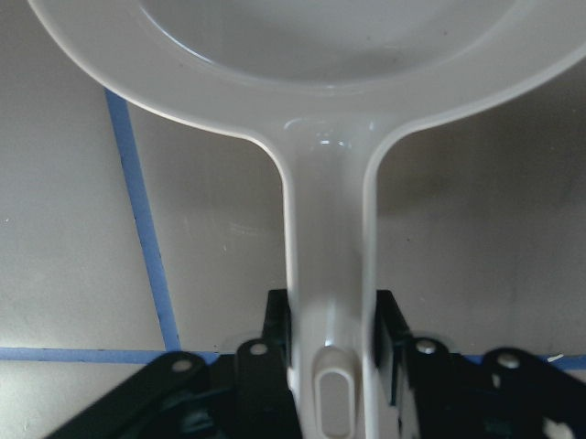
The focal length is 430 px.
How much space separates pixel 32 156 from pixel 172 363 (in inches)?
7.00

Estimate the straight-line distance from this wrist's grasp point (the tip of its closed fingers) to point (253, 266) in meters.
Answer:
0.081

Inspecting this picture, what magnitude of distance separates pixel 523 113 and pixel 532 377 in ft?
0.426

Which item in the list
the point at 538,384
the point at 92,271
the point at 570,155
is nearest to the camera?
the point at 538,384

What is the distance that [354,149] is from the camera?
15.2 centimetres

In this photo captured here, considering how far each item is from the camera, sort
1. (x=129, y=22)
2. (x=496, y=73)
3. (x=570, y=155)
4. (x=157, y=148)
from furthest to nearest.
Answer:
(x=157, y=148), (x=570, y=155), (x=129, y=22), (x=496, y=73)

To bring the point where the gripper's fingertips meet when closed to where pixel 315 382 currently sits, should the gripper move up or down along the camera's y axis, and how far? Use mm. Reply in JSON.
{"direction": "down", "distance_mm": 21}

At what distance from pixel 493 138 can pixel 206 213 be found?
0.469 ft

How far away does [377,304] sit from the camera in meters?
0.147

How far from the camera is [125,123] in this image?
212 millimetres

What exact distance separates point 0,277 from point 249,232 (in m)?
0.158

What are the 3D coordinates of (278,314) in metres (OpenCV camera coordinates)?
(-0.007, 0.031, 0.135)

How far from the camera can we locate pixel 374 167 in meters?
0.145

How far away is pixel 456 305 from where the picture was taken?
0.223m

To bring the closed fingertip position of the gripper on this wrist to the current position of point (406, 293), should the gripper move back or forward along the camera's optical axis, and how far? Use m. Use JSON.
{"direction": "forward", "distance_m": 0.065}

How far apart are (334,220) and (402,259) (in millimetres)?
76

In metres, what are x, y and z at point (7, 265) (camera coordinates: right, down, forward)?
(-0.172, 0.028, 0.251)

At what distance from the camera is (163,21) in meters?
0.178

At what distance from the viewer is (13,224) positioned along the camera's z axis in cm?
24.1

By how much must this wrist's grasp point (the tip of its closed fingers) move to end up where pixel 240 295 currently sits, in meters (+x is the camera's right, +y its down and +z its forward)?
(-0.045, 0.005, 0.079)

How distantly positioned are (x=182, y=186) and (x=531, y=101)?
0.168 m

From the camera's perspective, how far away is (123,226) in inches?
9.15

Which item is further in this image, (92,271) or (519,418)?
(92,271)

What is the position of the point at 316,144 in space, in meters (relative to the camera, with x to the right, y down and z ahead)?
(0.006, -0.027, 0.154)

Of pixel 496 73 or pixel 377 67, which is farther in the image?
pixel 377 67

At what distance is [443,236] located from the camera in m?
0.211

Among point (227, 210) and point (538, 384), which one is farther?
point (227, 210)
